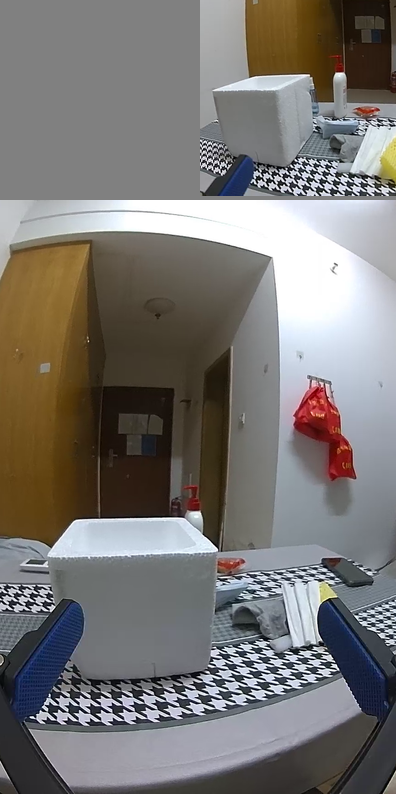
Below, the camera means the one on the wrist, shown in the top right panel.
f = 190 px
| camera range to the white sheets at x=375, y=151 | 32.1 cm. |
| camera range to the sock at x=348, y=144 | 37.0 cm. |
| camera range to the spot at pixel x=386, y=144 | 32.5 cm. |
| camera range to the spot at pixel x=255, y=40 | 180.6 cm. |
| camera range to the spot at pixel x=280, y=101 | 32.8 cm. |
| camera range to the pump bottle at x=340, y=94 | 56.8 cm. |
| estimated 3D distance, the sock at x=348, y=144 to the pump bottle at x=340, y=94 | 22.8 cm. |
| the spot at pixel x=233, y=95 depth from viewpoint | 35.9 cm. |
